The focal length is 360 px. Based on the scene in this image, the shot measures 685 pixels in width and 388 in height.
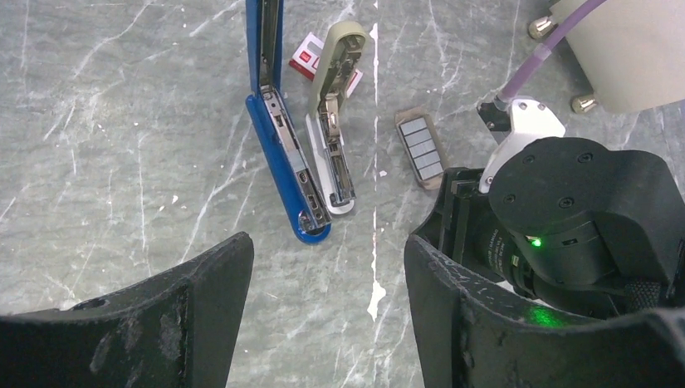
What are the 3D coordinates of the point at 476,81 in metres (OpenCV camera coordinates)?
(0.171, -0.144, 0.457)

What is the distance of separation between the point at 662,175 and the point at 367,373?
292 mm

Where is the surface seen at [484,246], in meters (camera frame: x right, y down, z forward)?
(0.107, 0.040, 0.270)

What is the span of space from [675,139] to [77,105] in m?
0.848

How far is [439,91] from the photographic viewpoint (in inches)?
17.03

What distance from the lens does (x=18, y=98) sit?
278mm

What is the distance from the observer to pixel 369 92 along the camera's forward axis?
39.6 centimetres

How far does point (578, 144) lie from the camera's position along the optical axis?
0.176m

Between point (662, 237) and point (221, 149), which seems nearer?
point (662, 237)

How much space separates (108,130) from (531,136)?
0.334 metres

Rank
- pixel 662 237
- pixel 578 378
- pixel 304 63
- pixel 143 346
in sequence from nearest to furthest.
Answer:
1. pixel 578 378
2. pixel 143 346
3. pixel 662 237
4. pixel 304 63

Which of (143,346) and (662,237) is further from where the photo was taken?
(662,237)

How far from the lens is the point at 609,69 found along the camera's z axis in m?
0.443

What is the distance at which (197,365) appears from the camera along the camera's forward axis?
0.092 meters

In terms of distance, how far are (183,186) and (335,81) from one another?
0.160 metres

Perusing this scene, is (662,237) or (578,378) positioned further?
(662,237)

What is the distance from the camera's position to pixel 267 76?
1.023 feet

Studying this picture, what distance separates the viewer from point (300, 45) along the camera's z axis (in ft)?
1.174

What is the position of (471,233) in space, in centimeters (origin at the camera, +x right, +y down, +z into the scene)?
(10.1, 3.1, 28.0)

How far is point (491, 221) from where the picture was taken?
0.268 meters

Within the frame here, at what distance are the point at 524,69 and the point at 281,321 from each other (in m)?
0.281

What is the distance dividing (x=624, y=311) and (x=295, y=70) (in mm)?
326

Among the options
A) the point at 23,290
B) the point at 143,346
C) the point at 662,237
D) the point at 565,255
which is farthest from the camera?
the point at 23,290
